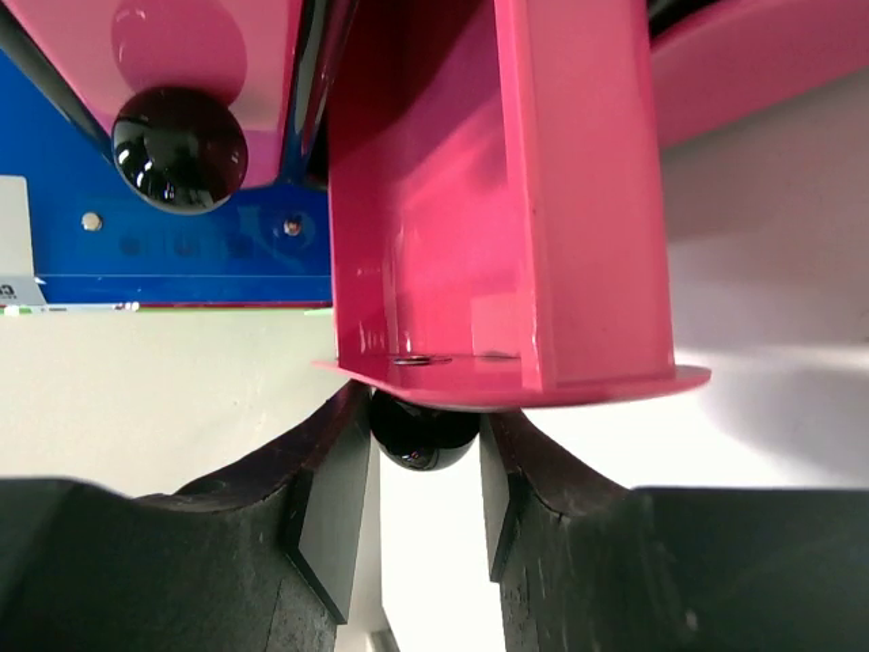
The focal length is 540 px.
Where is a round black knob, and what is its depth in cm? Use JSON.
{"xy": [179, 148], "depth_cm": 12.4}
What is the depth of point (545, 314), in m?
0.068
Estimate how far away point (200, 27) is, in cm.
10.3
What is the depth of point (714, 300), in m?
0.163
